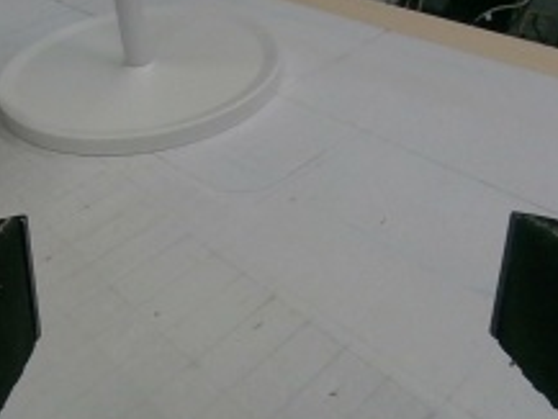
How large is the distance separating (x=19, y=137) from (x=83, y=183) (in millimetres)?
76

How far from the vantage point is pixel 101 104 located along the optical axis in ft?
1.171

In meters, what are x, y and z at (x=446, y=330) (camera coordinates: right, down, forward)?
(0.065, 0.048, 0.232)

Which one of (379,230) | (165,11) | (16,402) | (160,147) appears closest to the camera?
(16,402)

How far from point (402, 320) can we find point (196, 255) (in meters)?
0.096

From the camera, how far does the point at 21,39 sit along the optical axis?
1.532 feet

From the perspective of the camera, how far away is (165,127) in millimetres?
332

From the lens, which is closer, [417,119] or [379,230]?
[379,230]

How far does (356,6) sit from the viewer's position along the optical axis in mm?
499

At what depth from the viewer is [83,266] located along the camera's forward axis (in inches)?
10.17

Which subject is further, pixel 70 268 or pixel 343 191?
pixel 343 191

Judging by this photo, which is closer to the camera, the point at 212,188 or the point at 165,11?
the point at 212,188

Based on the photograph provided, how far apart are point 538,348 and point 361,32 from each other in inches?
15.56

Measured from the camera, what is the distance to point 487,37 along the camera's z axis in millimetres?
442

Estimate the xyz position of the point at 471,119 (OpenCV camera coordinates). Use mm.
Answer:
(113, -54, 352)

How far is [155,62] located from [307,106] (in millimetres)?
119

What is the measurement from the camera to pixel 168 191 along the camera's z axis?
302 millimetres

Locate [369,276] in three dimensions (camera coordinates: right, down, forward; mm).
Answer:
(39, 30, 254)

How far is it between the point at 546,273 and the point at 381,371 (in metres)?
0.135

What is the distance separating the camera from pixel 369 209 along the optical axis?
289mm

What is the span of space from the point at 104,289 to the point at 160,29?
0.269 metres

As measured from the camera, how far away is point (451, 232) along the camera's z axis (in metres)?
0.276

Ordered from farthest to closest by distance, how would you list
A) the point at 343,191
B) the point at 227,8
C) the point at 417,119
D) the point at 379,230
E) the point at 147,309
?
the point at 227,8 > the point at 417,119 > the point at 343,191 > the point at 379,230 > the point at 147,309
